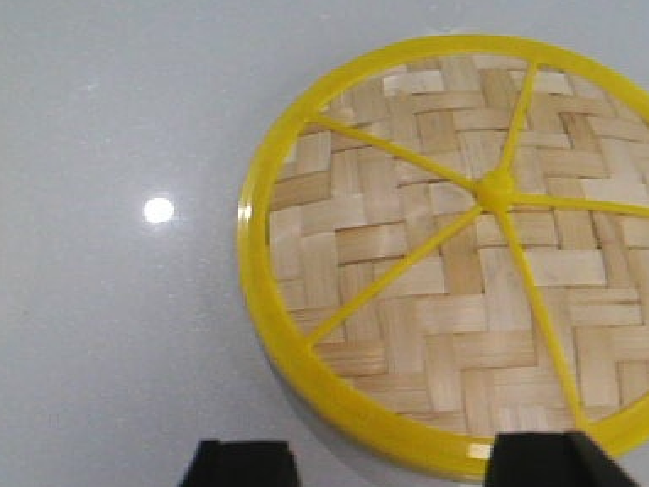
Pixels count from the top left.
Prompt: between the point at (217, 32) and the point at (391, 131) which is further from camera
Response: the point at (217, 32)

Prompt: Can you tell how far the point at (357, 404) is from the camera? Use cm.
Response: 32.9 cm

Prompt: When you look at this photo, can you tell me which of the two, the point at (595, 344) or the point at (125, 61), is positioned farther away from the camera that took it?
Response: the point at (125, 61)

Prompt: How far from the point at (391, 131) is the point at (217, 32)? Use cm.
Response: 12.5 cm

